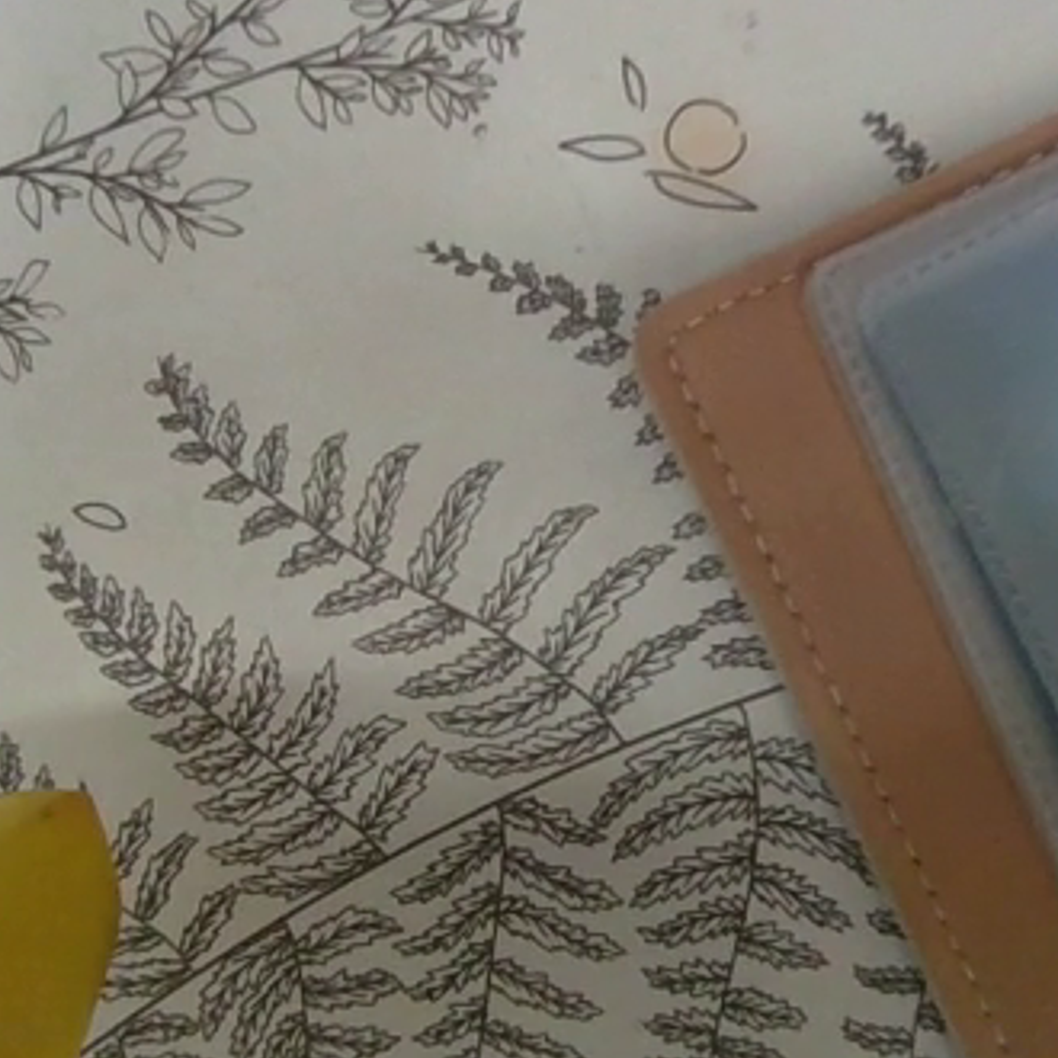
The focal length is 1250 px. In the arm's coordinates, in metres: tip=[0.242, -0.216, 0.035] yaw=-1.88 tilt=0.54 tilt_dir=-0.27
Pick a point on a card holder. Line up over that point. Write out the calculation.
Card holder: at (777, 540)
Going straight down, the gripper lands at: (734, 776)
Offset right in the image ≈ 0.004 m
Offset up in the image ≈ 0.022 m
Image right, in the arm's axes = (cos(yaw), sin(yaw)) = (cos(-1.88), sin(-1.88)) = (-0.304, -0.953)
Image up, in the arm's axes = (-sin(yaw), cos(yaw)) = (0.953, -0.304)
Move = offset right * image right + offset up * image up = 0.004 * (-0.304, -0.953) + 0.022 * (0.953, -0.304) = (0.020, -0.010) m
Goal = tip + move = (0.242, -0.216) + (0.020, -0.010) = (0.262, -0.226) m
Length of the move = sqrt(0.020^2 + (-0.010)^2) = 0.022 m
Lined up before moving (within 0.02 m)? 0.022 >= 0.02, so no
